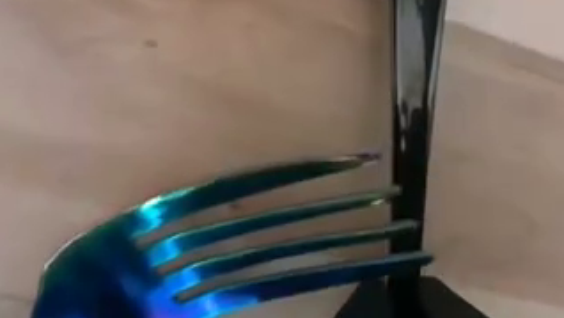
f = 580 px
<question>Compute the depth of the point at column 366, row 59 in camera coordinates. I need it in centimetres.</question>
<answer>9</answer>
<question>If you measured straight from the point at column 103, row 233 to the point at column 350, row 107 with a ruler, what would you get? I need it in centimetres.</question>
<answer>4</answer>
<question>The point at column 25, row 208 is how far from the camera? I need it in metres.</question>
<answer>0.09</answer>
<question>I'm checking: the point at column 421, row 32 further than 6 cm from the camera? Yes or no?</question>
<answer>yes</answer>
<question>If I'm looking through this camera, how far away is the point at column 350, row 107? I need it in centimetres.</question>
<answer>9</answer>
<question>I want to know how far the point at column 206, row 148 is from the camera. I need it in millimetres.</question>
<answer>93</answer>
